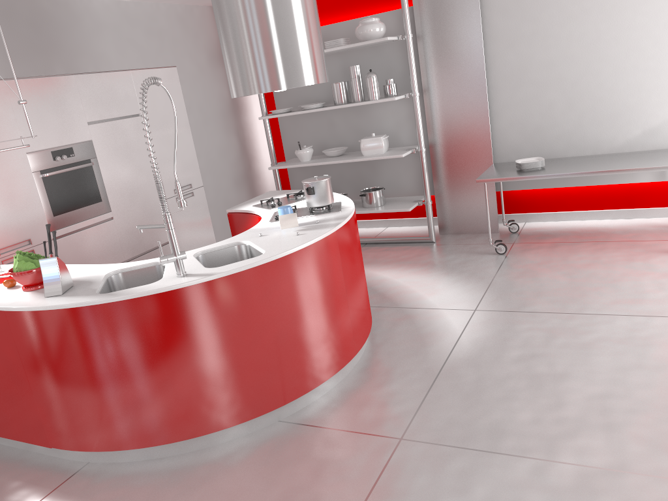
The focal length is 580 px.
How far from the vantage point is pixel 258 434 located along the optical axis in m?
2.95

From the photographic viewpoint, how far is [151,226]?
2752 mm

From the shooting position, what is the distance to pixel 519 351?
3.33m

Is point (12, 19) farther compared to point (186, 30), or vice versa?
point (186, 30)

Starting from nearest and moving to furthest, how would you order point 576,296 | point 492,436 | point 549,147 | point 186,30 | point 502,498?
point 502,498 → point 492,436 → point 576,296 → point 549,147 → point 186,30

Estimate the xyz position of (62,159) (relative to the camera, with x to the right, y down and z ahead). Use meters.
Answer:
(-2.07, -0.70, 4.42)

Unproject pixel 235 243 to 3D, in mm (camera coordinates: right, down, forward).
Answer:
(-557, -39, 3258)

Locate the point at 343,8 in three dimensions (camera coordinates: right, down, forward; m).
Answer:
(0.10, -2.49, 5.97)

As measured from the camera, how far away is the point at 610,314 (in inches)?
142

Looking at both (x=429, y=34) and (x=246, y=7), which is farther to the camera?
(x=429, y=34)

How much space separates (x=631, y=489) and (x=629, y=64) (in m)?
3.77

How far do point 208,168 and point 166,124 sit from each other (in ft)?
2.24

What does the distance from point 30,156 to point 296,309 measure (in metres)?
2.54

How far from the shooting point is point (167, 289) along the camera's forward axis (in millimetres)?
2641

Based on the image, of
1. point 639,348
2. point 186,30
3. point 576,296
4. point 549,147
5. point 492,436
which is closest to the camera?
point 492,436

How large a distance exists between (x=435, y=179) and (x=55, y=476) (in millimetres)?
4146

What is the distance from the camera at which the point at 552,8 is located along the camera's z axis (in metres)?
4.87

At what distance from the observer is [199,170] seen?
580 centimetres

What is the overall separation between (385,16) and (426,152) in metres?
1.35

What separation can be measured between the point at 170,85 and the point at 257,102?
4.64 ft

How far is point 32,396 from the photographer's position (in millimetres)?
2898

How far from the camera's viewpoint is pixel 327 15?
606 centimetres
